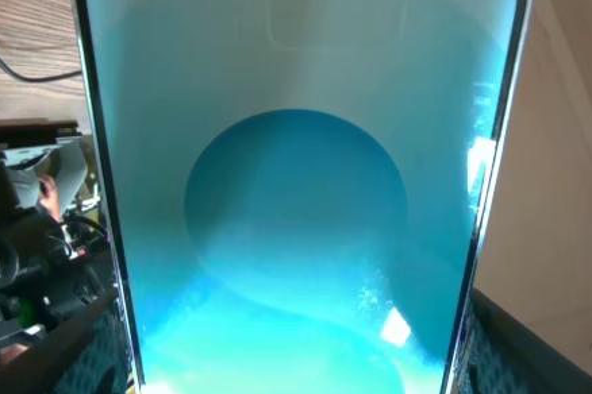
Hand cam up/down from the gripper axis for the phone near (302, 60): up
